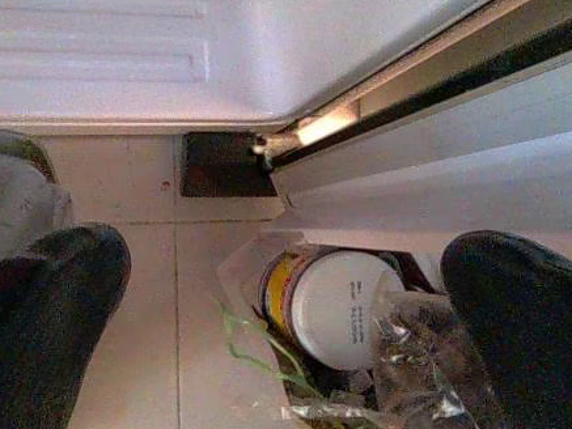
How far away from the viewer does the surface at (203, 224) sit? Roughly is fine.
0.57 metres or so.
From where this photo was taken, how far away is the surface at (216, 326)? Roughly is fine.
Looks like 0.58 metres.
For my depth test, please say which of the surface at (536, 342) and the surface at (490, 86) is the farther object.
The surface at (490, 86) is more distant.
I'd like to know which is nearer the camera: the surface at (88, 309) or the surface at (196, 267).
The surface at (88, 309), it seems.
